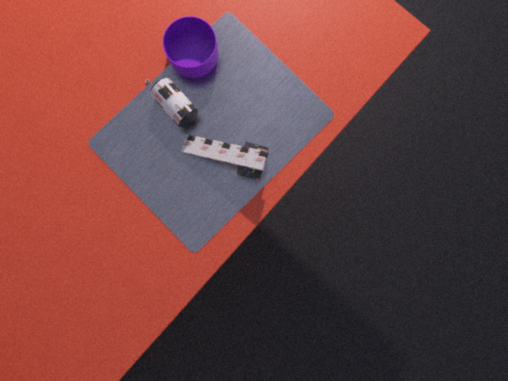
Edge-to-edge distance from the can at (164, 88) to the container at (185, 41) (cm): 3.3
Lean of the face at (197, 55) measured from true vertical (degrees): 90
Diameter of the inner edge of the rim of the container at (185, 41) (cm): 13.5
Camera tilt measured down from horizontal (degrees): 84
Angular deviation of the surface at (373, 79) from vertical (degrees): 90
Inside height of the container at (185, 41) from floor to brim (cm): 6.1
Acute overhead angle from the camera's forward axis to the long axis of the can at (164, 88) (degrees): 43
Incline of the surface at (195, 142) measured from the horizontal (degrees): 17
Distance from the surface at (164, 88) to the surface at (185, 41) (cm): 16.9
